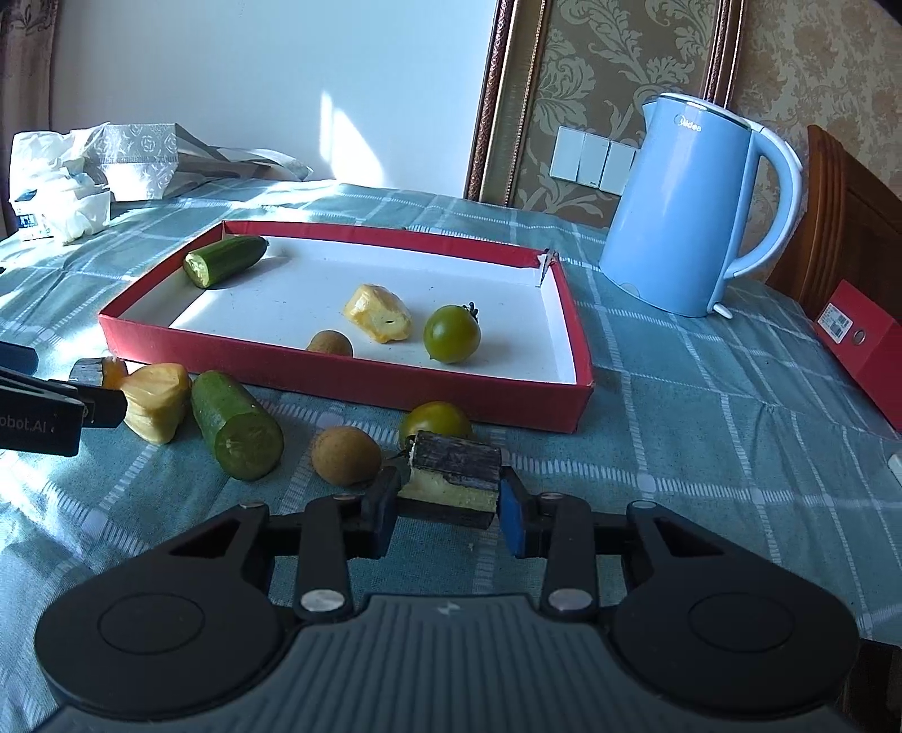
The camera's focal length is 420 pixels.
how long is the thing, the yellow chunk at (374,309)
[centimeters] 4.6
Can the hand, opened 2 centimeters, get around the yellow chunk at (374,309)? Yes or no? No
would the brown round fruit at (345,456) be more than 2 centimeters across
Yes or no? Yes
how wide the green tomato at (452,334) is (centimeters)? 3.5
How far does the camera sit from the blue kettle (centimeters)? 37.0
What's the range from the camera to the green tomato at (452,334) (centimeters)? 25.4
